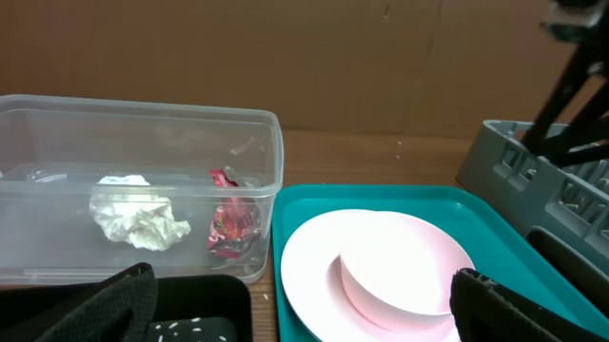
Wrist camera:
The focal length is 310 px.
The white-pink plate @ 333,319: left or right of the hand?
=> Right
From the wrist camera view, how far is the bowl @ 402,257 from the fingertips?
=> 25 centimeters
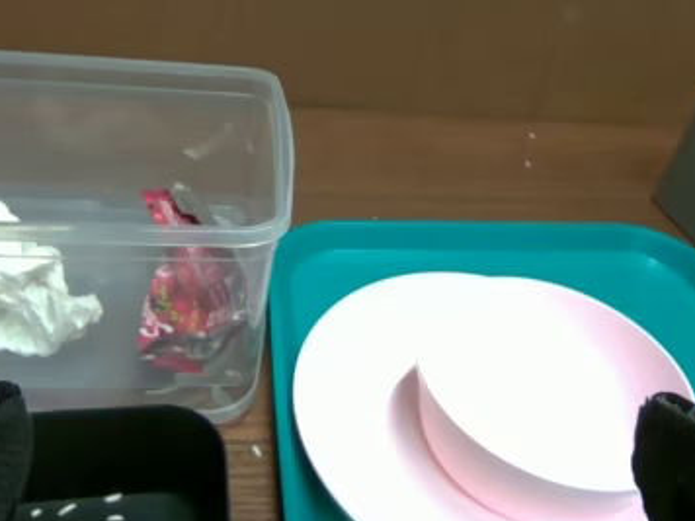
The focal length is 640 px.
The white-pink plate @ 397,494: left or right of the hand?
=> Right
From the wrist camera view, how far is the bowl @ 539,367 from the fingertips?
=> 25 centimeters
